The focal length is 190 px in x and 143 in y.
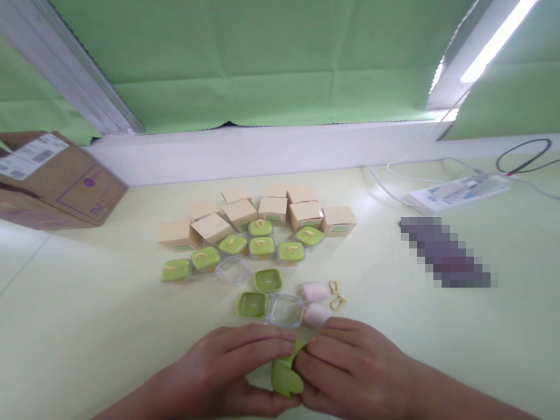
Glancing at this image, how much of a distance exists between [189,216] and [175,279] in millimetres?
141

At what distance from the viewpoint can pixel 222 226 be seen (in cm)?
32.7

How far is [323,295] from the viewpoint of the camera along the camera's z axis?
275mm

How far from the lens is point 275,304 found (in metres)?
0.287

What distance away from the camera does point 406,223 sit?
403 millimetres

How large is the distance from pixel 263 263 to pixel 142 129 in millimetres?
525

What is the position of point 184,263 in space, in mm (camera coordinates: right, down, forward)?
(-155, 115, 298)

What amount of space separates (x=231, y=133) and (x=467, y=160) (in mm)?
620

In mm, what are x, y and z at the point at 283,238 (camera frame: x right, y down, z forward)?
(6, 77, 385)

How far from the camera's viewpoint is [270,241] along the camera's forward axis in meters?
0.331

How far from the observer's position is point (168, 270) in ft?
0.946

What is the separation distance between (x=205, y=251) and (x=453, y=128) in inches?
26.13

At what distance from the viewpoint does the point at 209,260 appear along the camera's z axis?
0.306 m

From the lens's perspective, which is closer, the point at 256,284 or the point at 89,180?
the point at 256,284

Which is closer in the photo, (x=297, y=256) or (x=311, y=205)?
(x=297, y=256)

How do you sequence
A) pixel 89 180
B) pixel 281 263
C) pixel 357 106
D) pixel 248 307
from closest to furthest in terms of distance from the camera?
1. pixel 248 307
2. pixel 281 263
3. pixel 89 180
4. pixel 357 106

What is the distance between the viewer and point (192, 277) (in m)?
0.317

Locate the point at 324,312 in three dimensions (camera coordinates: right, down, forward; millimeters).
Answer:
(61, 188, 262)

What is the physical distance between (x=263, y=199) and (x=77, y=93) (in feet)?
1.478

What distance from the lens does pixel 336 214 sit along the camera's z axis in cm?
34.2

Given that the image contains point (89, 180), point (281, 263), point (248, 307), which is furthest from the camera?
point (89, 180)

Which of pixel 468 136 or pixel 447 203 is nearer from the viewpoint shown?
pixel 447 203

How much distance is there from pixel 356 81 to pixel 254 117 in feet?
0.876
